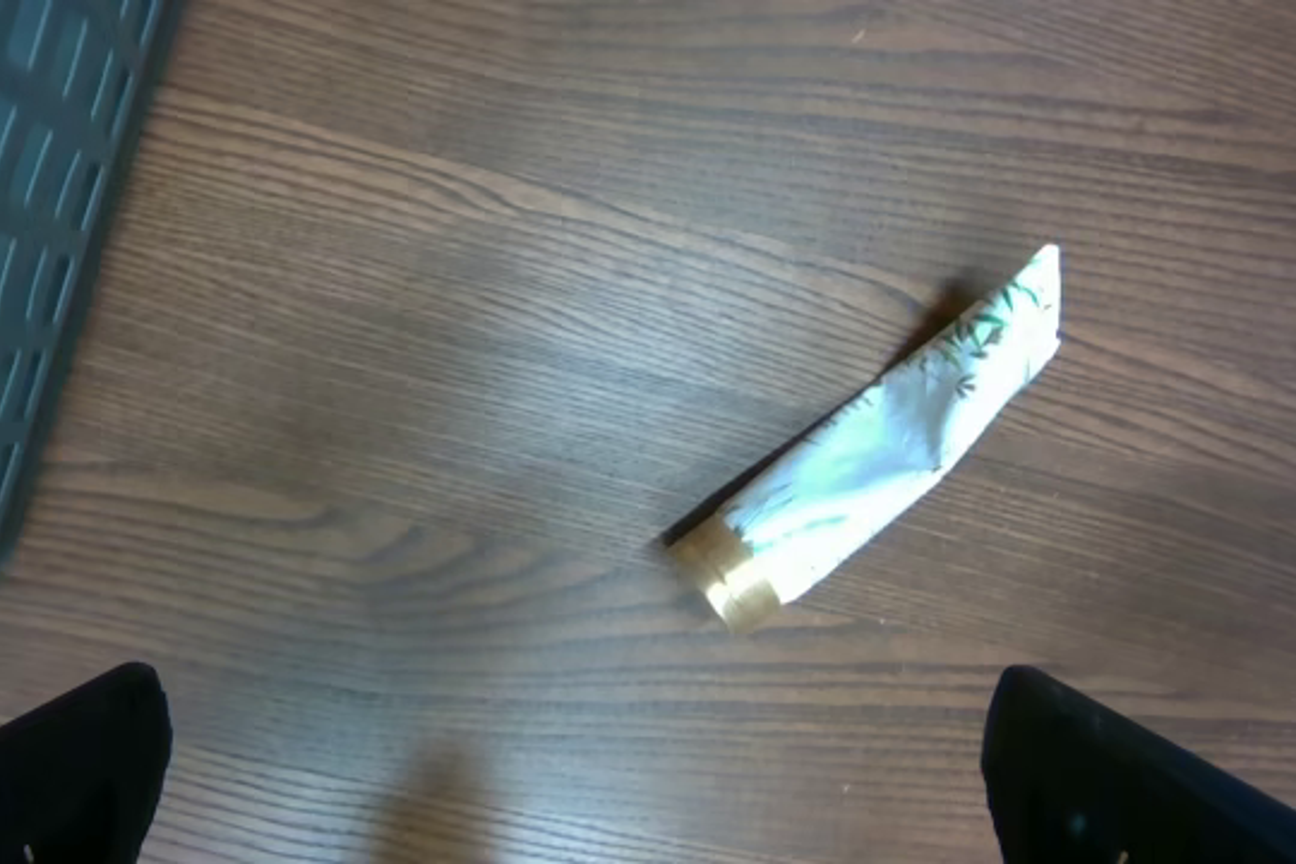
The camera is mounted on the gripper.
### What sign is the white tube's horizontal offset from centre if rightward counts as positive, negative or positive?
positive

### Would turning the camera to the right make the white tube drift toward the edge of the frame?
no

